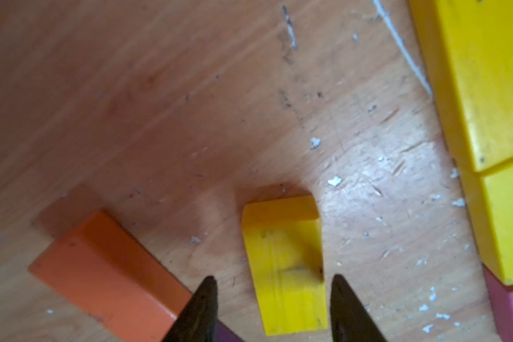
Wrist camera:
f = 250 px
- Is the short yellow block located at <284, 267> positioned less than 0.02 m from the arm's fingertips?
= yes
